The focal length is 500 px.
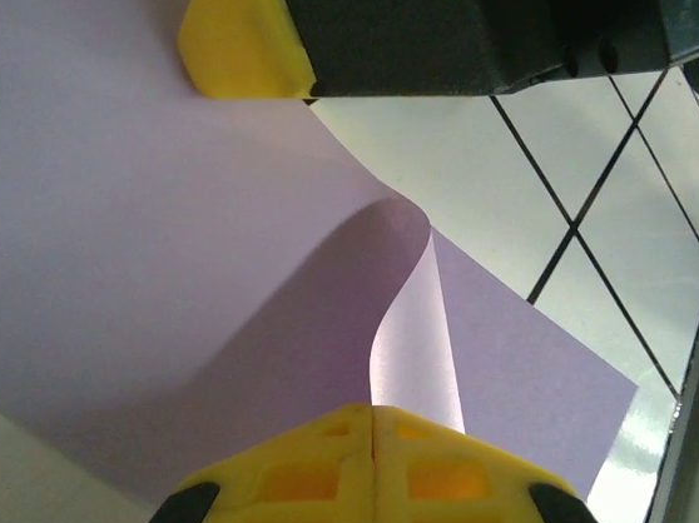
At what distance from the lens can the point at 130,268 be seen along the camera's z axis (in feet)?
0.34

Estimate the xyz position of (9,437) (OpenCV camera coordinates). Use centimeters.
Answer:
(-6.0, 3.1, 8.8)

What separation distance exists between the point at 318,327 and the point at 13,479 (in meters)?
0.07

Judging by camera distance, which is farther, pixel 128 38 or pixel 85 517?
pixel 128 38

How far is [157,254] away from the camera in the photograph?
0.11 meters

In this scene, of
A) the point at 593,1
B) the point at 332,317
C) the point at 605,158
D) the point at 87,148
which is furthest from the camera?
the point at 605,158

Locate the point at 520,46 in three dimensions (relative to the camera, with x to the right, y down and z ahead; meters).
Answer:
(0.032, -0.040, 0.090)

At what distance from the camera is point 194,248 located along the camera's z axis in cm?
11.3

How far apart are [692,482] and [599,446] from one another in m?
0.07

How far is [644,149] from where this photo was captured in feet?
0.85

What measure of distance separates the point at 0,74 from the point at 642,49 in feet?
0.39

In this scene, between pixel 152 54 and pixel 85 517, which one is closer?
pixel 85 517

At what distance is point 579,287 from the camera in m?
0.20

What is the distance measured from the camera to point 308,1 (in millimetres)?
87

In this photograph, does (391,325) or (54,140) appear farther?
(391,325)

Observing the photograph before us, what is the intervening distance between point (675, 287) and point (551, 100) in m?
0.12

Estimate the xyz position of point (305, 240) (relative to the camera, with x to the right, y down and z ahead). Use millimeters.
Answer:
(-11, -5, 129)

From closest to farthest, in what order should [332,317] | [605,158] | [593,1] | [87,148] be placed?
[593,1] → [87,148] → [332,317] → [605,158]

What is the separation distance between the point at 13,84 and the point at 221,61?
0.04 m

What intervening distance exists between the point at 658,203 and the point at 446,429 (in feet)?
0.77

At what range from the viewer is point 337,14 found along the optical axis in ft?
0.28

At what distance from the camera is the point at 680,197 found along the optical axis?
0.896 ft

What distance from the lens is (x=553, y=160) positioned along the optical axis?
205mm
